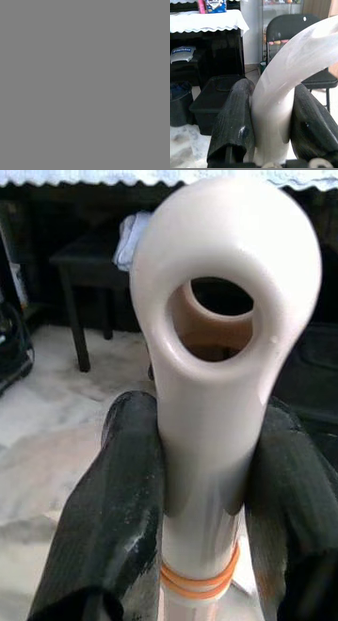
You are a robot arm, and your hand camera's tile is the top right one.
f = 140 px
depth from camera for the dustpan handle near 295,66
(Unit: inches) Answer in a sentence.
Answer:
The dustpan handle near 295,66 lies at roughly 3.5 inches from the camera.
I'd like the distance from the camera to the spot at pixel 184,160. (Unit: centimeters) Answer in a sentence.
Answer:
The spot at pixel 184,160 has a depth from the camera of 83.0 centimeters.
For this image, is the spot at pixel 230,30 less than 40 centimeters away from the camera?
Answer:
no
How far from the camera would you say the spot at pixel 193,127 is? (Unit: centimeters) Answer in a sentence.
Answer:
From where the picture was taken, the spot at pixel 193,127 is about 102.4 centimeters away.
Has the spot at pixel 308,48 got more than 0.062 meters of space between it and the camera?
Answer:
yes
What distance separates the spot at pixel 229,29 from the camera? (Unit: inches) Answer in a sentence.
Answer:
The spot at pixel 229,29 lies at roughly 38.1 inches from the camera.
